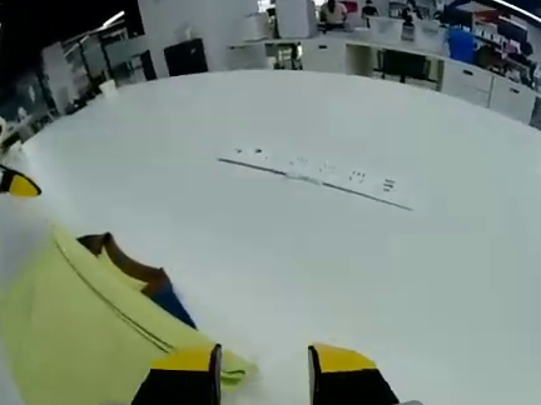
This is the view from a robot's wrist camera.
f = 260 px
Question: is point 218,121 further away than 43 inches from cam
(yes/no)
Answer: No.

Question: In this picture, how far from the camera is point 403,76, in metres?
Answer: 2.47 metres.

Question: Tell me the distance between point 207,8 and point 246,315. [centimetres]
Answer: 295 centimetres.

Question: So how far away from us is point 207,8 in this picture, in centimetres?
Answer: 215 centimetres.

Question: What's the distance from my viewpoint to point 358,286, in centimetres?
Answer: 21 centimetres.

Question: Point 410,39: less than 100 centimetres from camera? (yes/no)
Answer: No.

